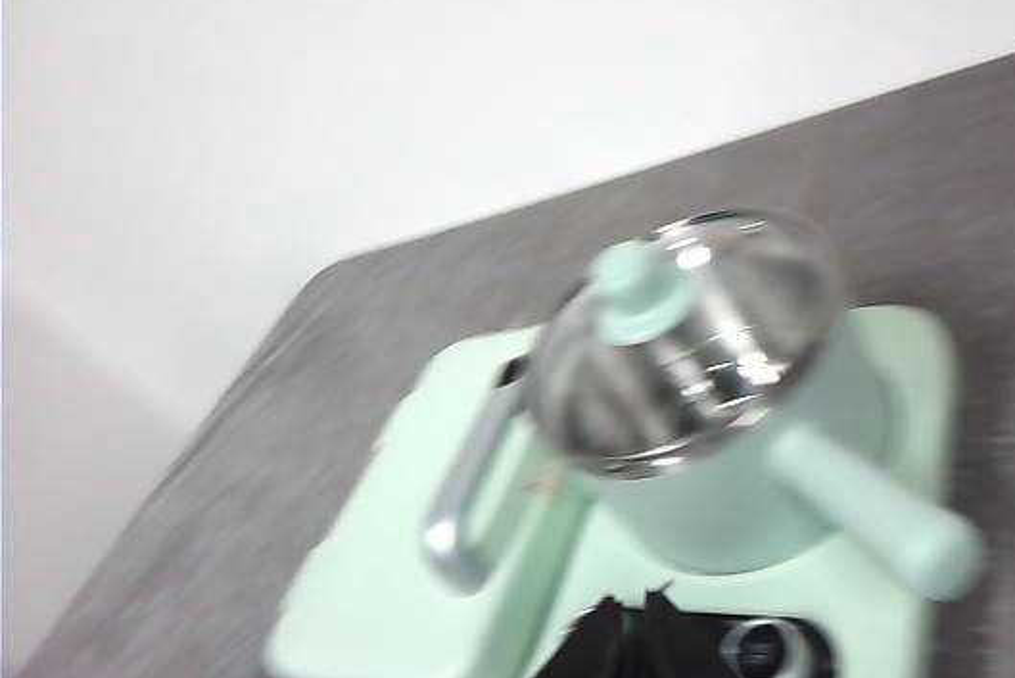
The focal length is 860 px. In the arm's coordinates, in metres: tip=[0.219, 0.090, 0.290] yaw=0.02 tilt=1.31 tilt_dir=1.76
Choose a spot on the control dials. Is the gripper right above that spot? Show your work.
Control dials: at (768, 655)
Going straight down, the gripper lands: below the picture
Gap right in the picture ~ -0.050 m
Gap up in the picture ~ 0.128 m
Picture right, in the arm's axes = (cos(yaw), sin(yaw)) = (cos(0.02), sin(0.02)) = (1.000, 0.020)
Picture up, in the arm's axes = (-sin(yaw), cos(yaw)) = (-0.020, 1.000)
Move = gap right * picture right + gap up * picture up = -0.050 * (1.000, 0.020) + 0.128 * (-0.020, 1.000) = (-0.053, 0.127) m
Target = tip + move = (0.219, 0.090) + (-0.053, 0.127) = (0.166, 0.217) m
Distance to move = sqrt((-0.053)**2 + 0.127**2) = 0.138 m
Lined up (within 0.02 m)? 0.138 >= 0.02, so no
